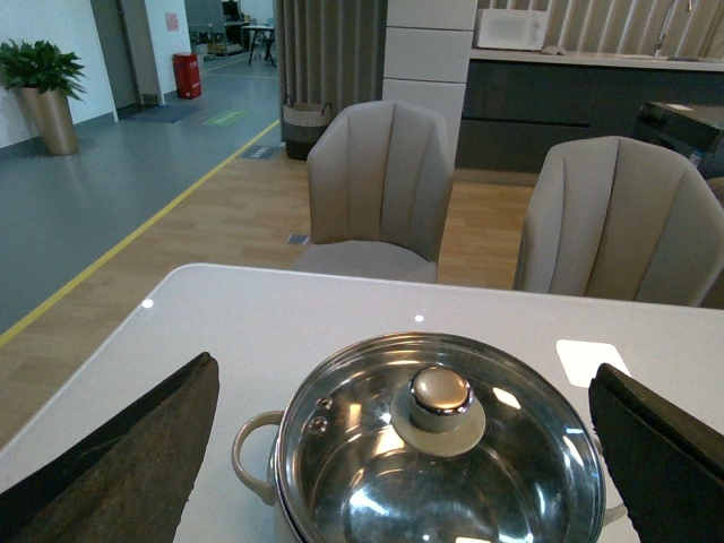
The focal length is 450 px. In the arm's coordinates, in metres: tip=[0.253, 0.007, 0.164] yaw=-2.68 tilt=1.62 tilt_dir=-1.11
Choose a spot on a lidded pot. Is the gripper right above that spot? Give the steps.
Lidded pot: at (441, 453)
Going straight down, the gripper lands: below the picture
Gap right in the picture ≈ 0.055 m
Gap up in the picture ≈ 0.150 m
Picture right, in the arm's axes = (cos(yaw), sin(yaw)) = (cos(-2.68), sin(-2.68)) = (-0.895, -0.445)
Picture up, in the arm's axes = (-sin(yaw), cos(yaw)) = (0.445, -0.895)
Move = gap right · picture right + gap up · picture up = 0.055 · (-0.895, -0.445) + 0.150 · (0.445, -0.895) = (0.018, -0.159) m
Goal = tip + move = (0.253, 0.007) + (0.018, -0.159) = (0.271, -0.152) m
Length of the move = √(0.018² + (-0.159)²) = 0.160 m
Lined up (within 0.02 m)? 0.160 ≥ 0.02, so no
